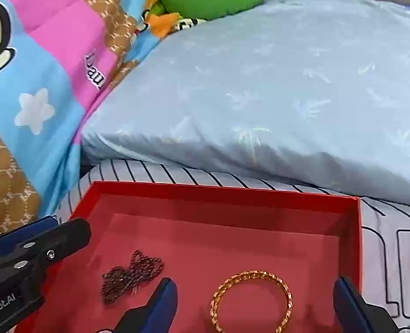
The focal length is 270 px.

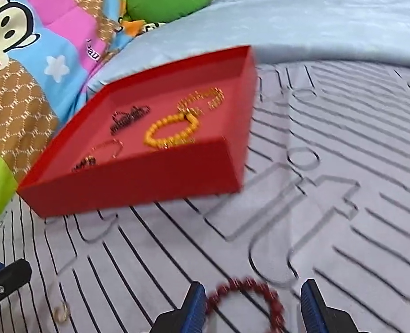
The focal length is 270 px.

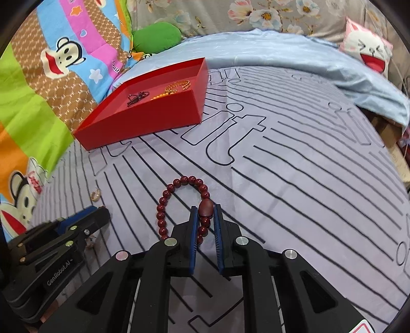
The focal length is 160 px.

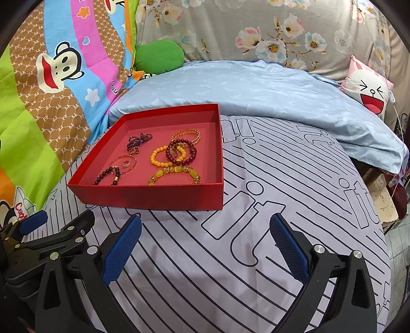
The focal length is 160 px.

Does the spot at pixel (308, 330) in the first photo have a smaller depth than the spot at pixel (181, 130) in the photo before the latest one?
Yes

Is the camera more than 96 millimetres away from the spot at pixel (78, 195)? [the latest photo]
Yes

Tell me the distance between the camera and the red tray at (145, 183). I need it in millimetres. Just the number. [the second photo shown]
206

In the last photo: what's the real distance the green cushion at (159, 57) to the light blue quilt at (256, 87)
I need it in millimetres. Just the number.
686

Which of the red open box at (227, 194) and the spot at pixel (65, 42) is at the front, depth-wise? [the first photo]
red open box at (227, 194)

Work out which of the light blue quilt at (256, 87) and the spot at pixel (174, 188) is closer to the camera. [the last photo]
spot at pixel (174, 188)

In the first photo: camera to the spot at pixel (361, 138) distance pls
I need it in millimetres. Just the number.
223

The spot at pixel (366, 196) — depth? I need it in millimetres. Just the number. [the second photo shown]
161

